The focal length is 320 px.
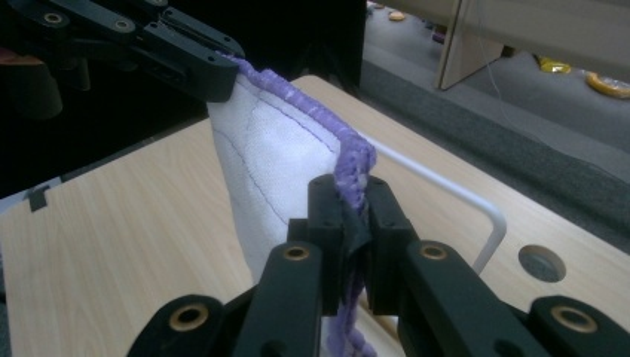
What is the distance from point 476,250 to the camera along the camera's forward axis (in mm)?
391

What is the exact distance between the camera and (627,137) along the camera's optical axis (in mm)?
1427

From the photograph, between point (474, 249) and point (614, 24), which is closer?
point (474, 249)

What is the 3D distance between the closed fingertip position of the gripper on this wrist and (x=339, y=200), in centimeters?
2.4

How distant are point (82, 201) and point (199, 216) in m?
0.192

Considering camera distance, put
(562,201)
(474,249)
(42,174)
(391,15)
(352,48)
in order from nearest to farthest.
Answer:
(474,249) < (42,174) < (562,201) < (352,48) < (391,15)

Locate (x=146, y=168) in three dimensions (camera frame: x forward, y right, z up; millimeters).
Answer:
(526, -274, 16)

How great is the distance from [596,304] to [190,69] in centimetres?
44.4

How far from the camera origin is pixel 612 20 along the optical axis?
1.110 m

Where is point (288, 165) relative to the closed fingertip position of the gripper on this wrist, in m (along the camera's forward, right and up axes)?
(0.008, -0.018, 0.011)

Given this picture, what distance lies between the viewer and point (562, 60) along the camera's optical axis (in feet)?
4.181

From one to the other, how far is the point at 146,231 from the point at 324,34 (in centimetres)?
128.3

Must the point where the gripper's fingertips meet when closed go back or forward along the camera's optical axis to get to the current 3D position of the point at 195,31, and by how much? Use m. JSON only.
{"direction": "forward", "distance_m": 0.038}

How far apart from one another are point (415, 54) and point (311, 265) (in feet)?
7.312

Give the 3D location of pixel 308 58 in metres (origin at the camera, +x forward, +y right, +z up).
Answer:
(1.547, -0.029, 0.573)

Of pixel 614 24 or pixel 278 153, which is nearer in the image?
pixel 278 153

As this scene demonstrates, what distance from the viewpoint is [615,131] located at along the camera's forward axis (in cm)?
145.8

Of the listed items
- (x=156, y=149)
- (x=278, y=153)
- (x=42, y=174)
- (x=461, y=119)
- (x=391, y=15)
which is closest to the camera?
(x=278, y=153)

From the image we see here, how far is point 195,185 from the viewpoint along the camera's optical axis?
0.493 metres

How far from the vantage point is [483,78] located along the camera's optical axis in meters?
1.813

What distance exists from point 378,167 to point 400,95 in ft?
4.429

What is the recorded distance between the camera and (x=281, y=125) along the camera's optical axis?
0.127 m

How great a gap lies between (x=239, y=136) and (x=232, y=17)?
1.195 m

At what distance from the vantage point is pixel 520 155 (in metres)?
1.382

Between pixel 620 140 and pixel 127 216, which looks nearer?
pixel 127 216

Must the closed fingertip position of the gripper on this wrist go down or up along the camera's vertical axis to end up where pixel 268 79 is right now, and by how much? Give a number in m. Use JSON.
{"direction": "up", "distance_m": 0.048}

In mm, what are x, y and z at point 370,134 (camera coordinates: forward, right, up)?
(555, 97, 75)
